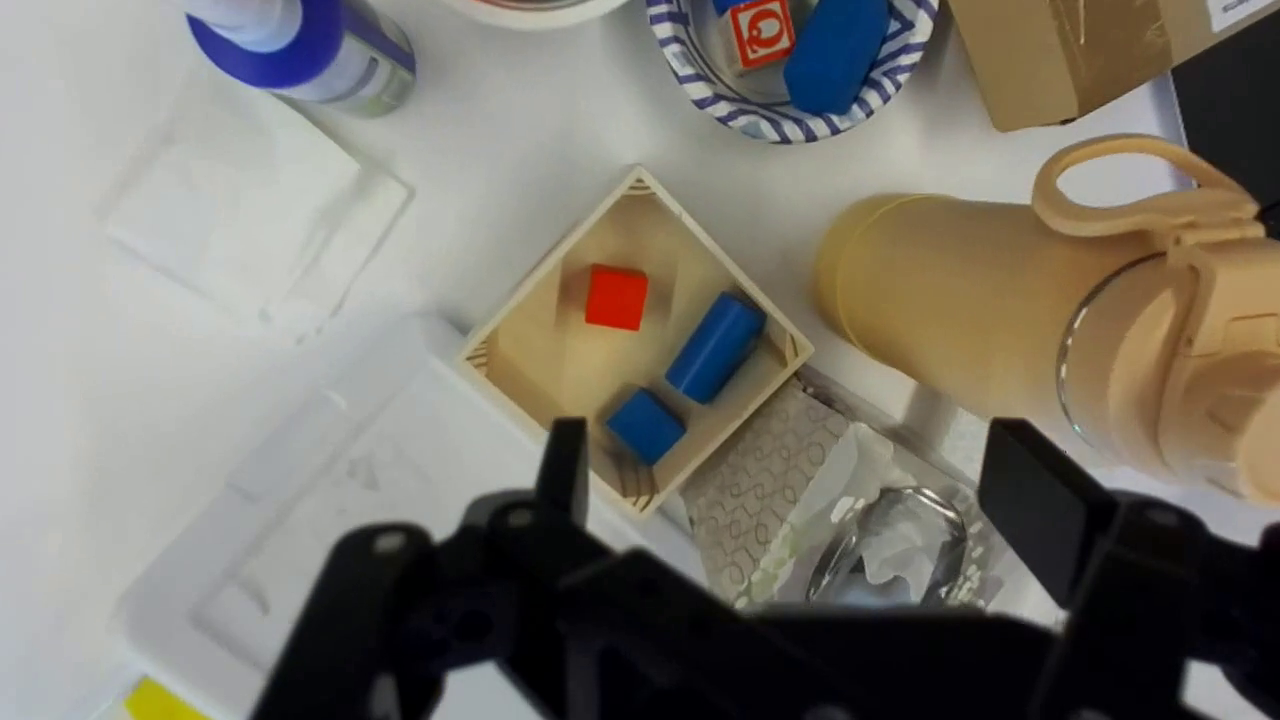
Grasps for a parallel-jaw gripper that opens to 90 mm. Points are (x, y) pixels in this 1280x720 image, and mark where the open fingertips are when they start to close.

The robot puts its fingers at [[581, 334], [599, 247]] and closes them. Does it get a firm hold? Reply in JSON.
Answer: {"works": false, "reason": "blocked"}

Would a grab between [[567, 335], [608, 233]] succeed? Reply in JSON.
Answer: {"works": false, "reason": "blocked"}

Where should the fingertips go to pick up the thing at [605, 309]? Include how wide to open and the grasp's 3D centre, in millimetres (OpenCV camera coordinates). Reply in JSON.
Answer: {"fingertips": [[597, 351], [631, 234]], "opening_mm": 70, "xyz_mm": [-18, -39, 419]}

